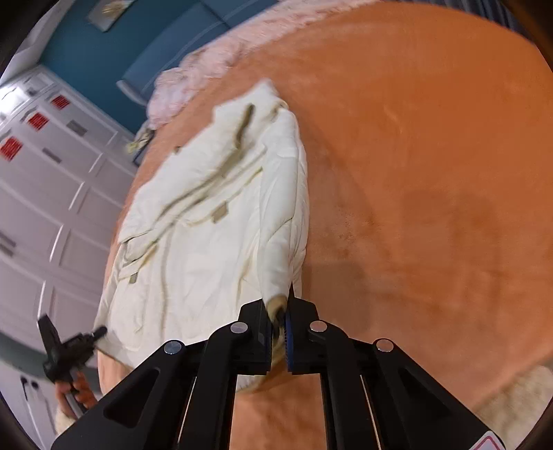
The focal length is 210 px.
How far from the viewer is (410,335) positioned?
11.3 cm

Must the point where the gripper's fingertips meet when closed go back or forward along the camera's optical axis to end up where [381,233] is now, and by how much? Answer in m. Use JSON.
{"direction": "forward", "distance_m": 0.028}

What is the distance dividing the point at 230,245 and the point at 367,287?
0.498ft

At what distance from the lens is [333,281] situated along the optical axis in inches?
6.46

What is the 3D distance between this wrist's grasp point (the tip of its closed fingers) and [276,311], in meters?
0.037

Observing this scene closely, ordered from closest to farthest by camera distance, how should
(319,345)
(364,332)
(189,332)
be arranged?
(319,345)
(364,332)
(189,332)

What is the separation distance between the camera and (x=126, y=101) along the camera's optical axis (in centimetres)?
134.5

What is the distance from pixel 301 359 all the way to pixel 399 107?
0.903 feet

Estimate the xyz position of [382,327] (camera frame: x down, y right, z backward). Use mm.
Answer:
(67, 73, -127)

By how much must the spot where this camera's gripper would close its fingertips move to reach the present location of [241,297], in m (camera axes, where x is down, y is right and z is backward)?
(0.024, -0.036, -0.063)

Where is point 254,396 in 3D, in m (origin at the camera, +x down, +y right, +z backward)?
(0.147, -0.021, -0.150)

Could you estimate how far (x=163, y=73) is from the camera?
1.087 meters

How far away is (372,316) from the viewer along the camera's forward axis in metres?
0.134

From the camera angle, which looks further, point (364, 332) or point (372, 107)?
point (372, 107)

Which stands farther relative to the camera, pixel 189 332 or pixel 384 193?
pixel 189 332

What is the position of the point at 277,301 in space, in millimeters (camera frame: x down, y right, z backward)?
(31, -1, -94)

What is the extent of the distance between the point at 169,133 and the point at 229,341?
107.8 centimetres

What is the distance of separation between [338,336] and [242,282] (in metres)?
0.141

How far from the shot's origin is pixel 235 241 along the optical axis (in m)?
0.232

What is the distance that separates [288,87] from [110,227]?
1.503m

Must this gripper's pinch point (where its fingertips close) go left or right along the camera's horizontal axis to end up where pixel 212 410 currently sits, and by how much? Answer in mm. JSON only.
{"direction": "left", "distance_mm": 18}

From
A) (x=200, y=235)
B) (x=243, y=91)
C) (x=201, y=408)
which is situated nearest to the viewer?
(x=201, y=408)

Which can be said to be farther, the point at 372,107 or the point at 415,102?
the point at 372,107

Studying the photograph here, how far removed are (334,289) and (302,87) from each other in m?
0.366

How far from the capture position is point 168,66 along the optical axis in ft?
3.635

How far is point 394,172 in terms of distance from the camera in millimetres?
171

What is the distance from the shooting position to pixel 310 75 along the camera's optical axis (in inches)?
13.71
